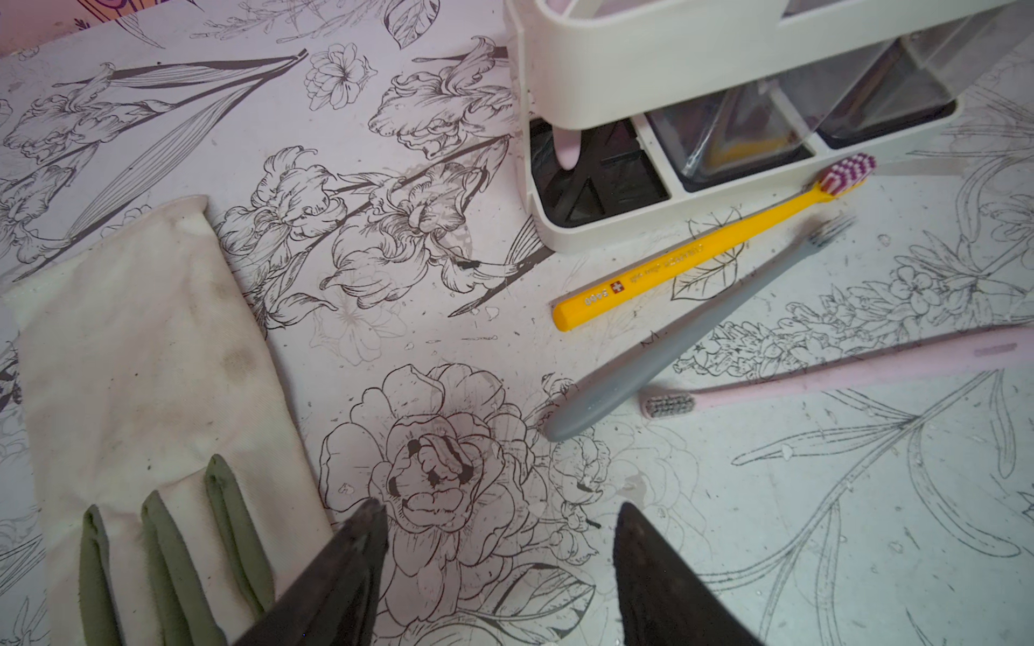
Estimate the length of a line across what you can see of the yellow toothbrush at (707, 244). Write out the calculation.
True size ≈ 18.1 cm
Opposite edges: (554, 322), (874, 161)
Size in pixels = √((874 - 554)² + (322 - 161)²) = 358 px
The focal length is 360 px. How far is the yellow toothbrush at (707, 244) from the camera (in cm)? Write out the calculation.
Distance = focal length · true size / size in pixels = 360 · 18.1 / 358 = 18.2 cm
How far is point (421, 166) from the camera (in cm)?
23.6
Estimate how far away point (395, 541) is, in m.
0.166
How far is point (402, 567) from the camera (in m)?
0.162
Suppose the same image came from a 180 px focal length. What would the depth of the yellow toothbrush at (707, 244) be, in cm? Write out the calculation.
Distance = focal length · true size / size in pixels = 180 · 18.1 / 358 = 9.1 cm
